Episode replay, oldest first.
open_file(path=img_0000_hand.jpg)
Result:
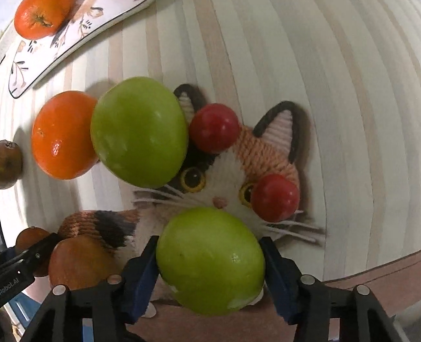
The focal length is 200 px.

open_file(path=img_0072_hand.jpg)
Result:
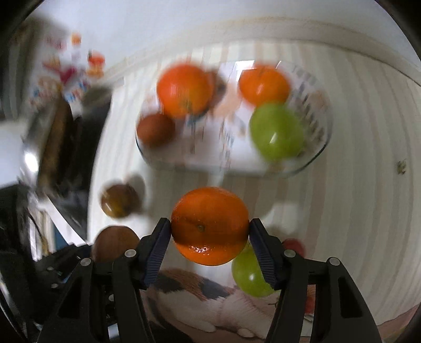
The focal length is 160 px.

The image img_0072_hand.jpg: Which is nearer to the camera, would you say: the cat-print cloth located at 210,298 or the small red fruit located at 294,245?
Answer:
The small red fruit
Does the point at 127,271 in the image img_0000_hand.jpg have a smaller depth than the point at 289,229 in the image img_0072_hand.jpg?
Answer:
Yes
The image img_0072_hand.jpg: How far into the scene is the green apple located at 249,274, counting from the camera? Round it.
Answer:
About 13 cm
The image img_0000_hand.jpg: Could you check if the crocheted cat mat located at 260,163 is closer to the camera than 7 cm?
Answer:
No
